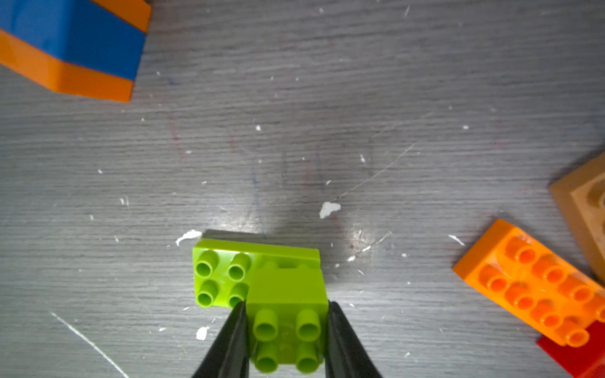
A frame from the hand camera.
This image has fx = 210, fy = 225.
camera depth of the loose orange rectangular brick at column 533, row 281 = 101 mm
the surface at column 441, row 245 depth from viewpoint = 107 mm
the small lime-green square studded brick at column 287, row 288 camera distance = 85 mm
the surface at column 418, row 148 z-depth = 96 mm
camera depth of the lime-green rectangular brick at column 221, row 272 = 103 mm
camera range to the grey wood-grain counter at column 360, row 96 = 91 mm
